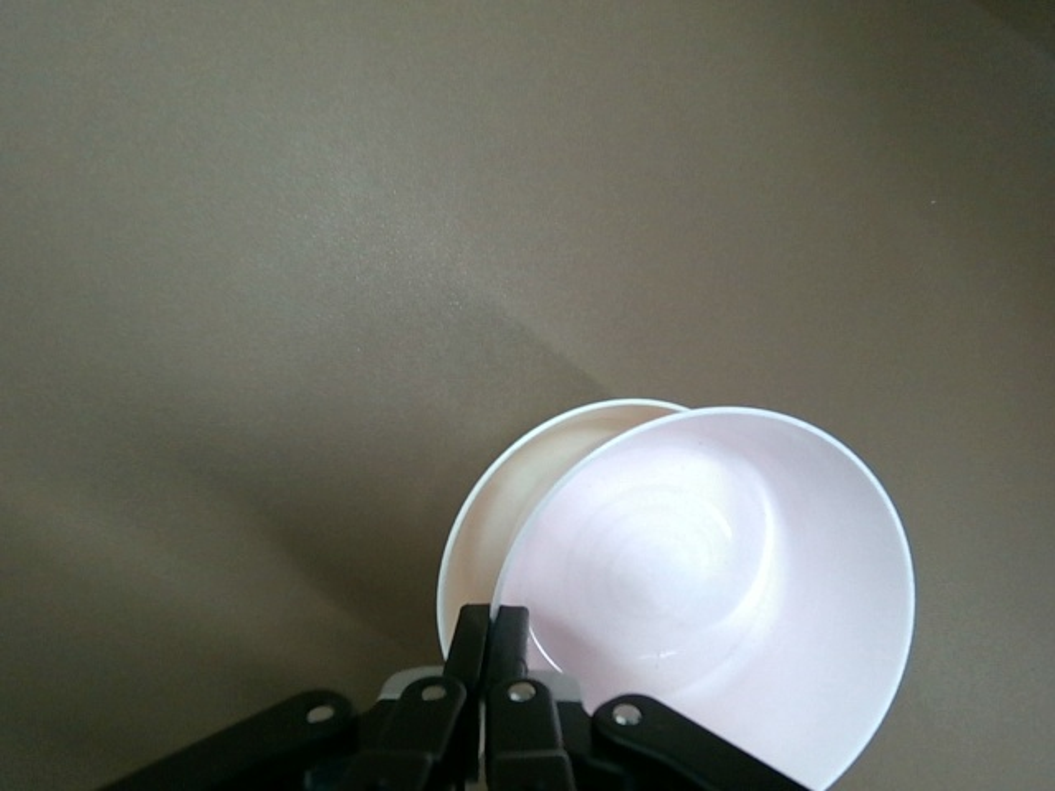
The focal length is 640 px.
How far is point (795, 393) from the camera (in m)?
0.253
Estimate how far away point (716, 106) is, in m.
0.242
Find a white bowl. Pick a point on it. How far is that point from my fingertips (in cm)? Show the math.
Where the fingertips would meet: pixel (492, 644), depth ≈ 16.4 cm
White bowl: pixel (712, 567), depth ≈ 20.8 cm
Forward = object depth − fingertip depth = 20.8 − 16.4 = 4.4 cm
Right of the fingertips ≈ 6.9 cm
Down from the fingertips ≈ -0.8 cm
Distance = √(forward² + right² + down²) = √(4.4² + 6.9² + (-0.8)²) = 8.2 cm
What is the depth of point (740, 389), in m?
0.249
